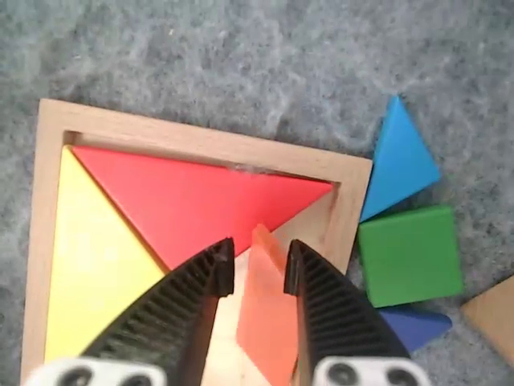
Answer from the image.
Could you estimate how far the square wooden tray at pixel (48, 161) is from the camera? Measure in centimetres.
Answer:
about 13.6cm
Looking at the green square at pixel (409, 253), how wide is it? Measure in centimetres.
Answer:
about 3.6cm
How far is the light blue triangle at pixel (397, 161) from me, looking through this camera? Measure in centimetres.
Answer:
about 13.7cm
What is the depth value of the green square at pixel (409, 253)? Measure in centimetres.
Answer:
about 14.3cm
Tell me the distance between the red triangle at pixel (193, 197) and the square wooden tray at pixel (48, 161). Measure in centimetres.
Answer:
about 5.5cm
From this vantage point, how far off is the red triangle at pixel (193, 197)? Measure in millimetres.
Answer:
about 137mm
